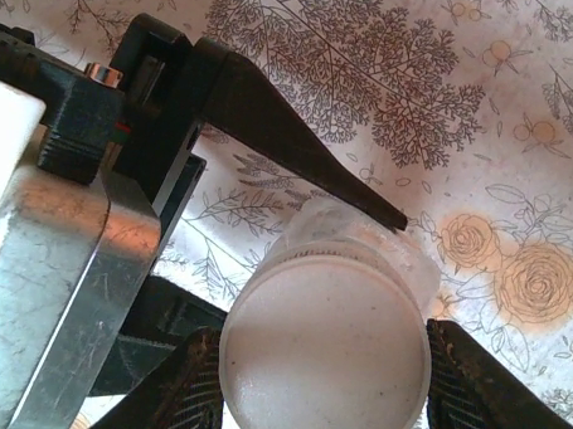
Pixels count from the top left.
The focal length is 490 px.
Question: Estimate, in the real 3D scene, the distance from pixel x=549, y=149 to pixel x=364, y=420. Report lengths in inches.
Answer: Somewhere around 8.1 inches.

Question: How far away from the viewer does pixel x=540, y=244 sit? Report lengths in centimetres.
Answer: Around 24.4 centimetres.

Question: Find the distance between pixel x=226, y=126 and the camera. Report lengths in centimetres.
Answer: About 13.8 centimetres.

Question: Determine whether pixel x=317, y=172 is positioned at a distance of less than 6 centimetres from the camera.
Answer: no

